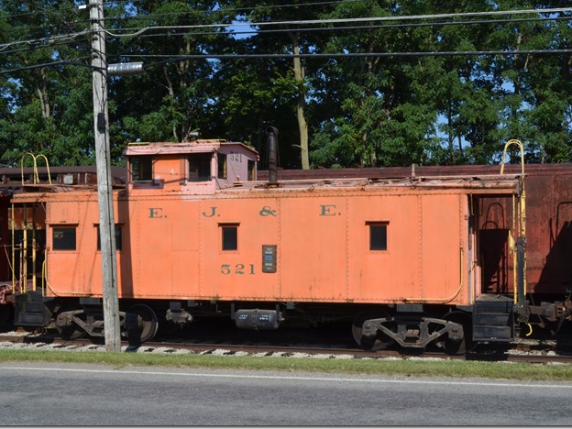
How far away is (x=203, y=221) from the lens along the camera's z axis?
16338 millimetres

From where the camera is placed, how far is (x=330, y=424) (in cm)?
872

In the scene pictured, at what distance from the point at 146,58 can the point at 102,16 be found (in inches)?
644

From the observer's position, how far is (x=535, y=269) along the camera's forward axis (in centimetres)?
1670

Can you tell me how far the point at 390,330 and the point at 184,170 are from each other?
5.77 meters

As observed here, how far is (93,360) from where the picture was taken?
13.0m

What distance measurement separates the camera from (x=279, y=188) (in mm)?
16202

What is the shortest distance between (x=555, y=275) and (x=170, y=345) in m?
8.81

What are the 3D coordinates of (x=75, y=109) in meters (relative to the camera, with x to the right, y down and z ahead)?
(-8.82, -4.40, 30.75)

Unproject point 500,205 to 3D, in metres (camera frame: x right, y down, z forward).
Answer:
(4.92, -0.20, 17.00)

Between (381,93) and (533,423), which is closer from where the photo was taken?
(533,423)

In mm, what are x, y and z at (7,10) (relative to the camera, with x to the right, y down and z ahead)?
(-13637, -9998, 35926)

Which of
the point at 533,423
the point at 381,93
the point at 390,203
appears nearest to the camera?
the point at 533,423

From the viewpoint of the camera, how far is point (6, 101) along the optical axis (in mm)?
39814

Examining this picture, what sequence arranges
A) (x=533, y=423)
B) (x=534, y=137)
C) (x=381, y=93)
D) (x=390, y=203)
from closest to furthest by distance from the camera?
(x=533, y=423) → (x=390, y=203) → (x=534, y=137) → (x=381, y=93)

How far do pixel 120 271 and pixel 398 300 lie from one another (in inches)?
253

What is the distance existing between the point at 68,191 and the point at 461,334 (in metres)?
9.83

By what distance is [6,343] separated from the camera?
57.9 feet

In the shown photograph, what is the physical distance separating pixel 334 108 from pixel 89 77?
10594mm

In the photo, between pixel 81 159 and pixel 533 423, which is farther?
pixel 81 159

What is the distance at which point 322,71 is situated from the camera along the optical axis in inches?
1295

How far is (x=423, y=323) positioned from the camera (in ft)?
49.9

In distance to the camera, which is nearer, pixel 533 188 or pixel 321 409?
pixel 321 409
